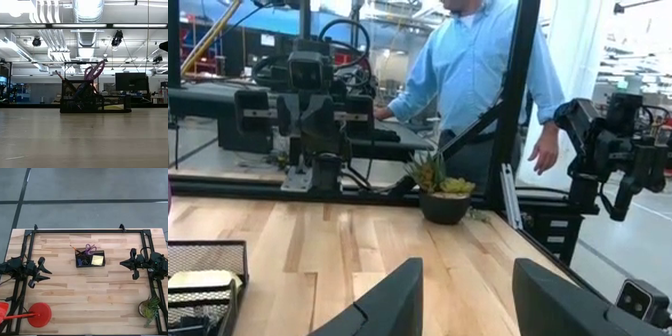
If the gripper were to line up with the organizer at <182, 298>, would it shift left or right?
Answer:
Left, as far as I can tell.
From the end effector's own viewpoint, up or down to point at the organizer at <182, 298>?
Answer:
Head down to aim at the organizer at <182, 298>.
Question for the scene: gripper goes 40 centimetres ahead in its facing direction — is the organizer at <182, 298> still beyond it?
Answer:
No.
